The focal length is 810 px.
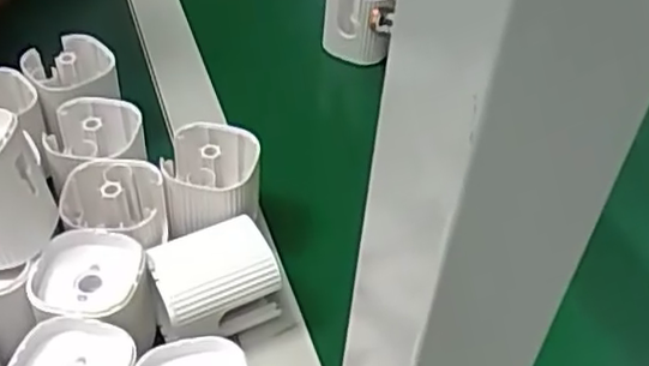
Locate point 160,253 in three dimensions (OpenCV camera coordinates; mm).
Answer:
(-90, 39, 439)

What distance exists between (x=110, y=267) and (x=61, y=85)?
0.537 feet

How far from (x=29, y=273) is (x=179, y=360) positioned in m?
0.095

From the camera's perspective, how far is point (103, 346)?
0.385m

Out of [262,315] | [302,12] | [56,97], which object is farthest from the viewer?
[302,12]

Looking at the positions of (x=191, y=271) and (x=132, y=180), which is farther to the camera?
(x=132, y=180)

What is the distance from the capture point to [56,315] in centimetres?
38.7

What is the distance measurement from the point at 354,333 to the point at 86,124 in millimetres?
214

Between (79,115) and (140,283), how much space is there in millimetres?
141

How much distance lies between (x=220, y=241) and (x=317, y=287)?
77 mm

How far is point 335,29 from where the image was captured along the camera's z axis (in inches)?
25.81

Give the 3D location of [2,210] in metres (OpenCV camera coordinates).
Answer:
(-0.158, 0.014, 0.394)

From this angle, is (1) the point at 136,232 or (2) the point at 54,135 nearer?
(1) the point at 136,232

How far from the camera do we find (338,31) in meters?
0.653

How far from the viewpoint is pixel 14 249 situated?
40.8 cm

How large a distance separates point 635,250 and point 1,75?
41.9 centimetres

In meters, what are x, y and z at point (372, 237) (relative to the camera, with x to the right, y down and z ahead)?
(0.025, 0.028, 0.425)

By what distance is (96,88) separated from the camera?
1.702 feet

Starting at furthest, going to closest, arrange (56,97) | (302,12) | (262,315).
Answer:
1. (302,12)
2. (56,97)
3. (262,315)

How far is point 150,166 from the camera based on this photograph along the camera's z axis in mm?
462

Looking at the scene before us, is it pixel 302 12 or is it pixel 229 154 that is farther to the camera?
pixel 302 12

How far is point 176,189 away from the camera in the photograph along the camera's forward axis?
18.09 inches

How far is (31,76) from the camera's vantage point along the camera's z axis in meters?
0.535
